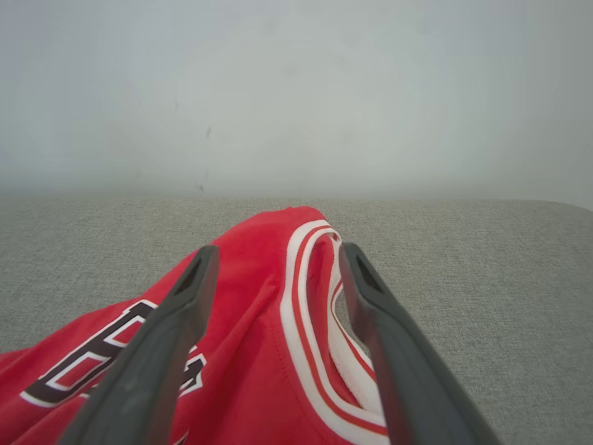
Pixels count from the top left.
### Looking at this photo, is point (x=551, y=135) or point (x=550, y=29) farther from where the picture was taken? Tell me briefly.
Probably point (x=551, y=135).

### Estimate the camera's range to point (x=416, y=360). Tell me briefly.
Its depth is about 2.6 in.

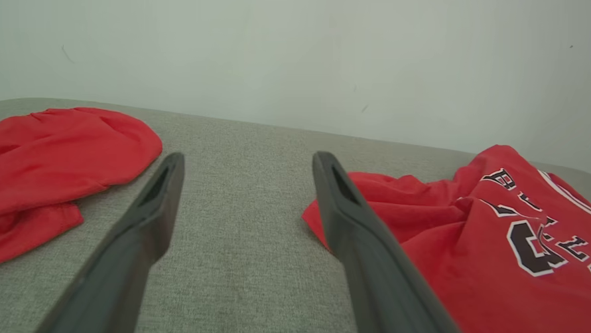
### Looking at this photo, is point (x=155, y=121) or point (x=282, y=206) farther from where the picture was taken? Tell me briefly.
Probably point (x=155, y=121).

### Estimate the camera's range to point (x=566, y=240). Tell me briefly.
Its depth is about 12.2 in.

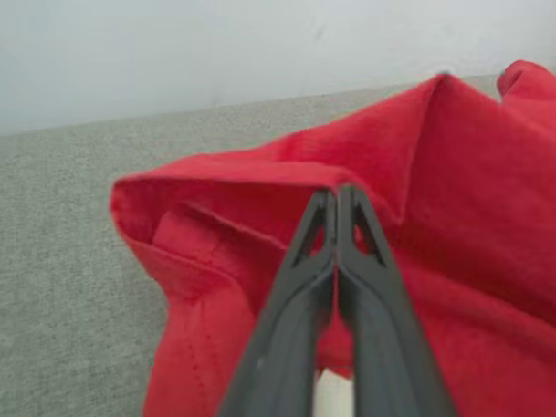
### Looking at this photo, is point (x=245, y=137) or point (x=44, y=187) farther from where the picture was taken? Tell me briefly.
Probably point (x=245, y=137).

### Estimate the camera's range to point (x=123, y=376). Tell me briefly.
Its depth is about 5.9 in.

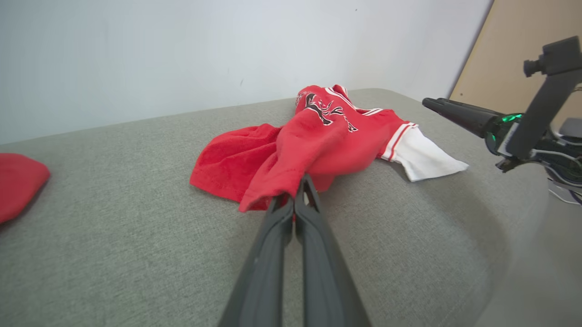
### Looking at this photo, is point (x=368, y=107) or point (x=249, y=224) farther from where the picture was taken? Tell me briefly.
Probably point (x=368, y=107).

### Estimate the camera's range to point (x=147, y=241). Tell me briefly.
Its depth is about 7.1 in.

